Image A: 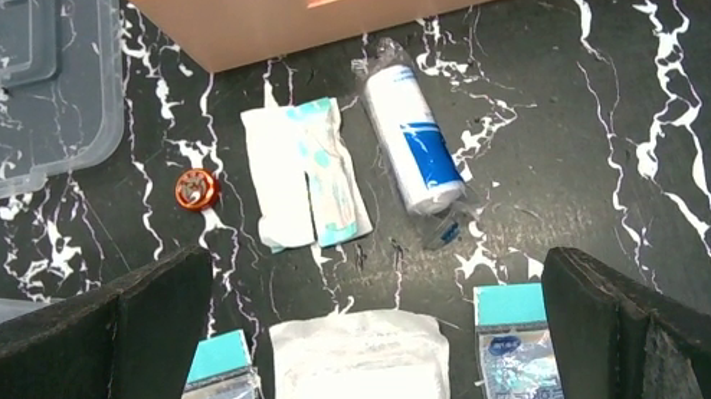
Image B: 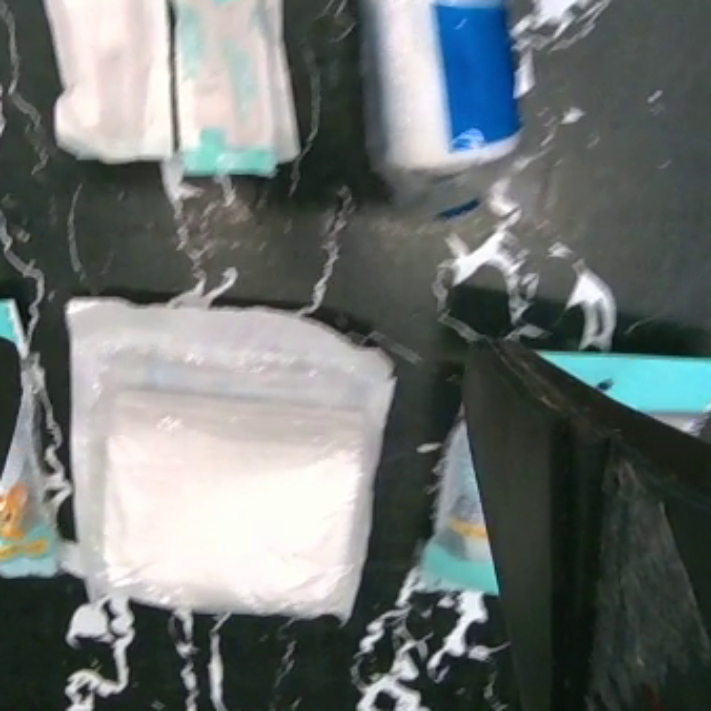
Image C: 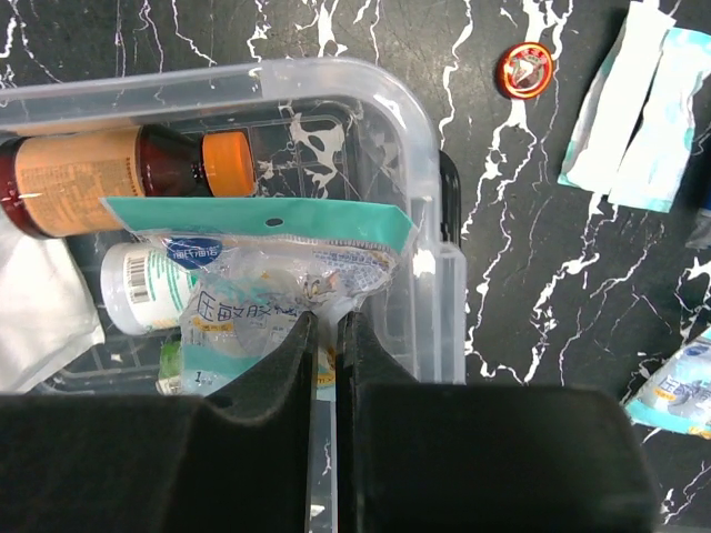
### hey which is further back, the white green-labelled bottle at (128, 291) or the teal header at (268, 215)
The white green-labelled bottle, it's more distant.

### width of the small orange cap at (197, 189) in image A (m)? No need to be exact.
Around 0.03 meters across.

